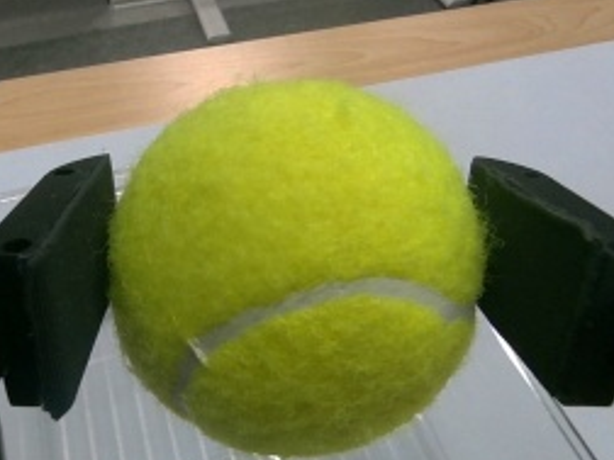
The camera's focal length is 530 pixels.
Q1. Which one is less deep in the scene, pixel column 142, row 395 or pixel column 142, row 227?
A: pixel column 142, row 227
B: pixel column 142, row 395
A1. A

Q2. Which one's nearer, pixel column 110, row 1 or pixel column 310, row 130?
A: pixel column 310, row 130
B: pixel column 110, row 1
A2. A

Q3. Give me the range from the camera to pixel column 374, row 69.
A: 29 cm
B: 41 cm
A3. B

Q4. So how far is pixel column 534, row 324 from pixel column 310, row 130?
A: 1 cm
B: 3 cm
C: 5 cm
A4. C

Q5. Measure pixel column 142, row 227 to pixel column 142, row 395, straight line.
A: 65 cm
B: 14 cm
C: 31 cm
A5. B

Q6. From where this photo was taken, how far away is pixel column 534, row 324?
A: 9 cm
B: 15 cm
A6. A

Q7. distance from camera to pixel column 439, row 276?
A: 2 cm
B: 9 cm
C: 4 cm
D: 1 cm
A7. B

